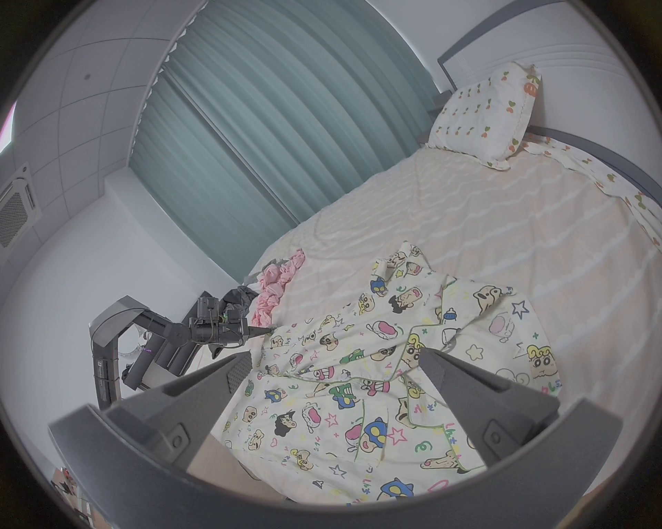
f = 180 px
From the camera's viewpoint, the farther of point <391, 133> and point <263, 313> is point <391, 133>.
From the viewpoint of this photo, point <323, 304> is 46.2cm away.
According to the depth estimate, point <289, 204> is 167.4cm from the camera.
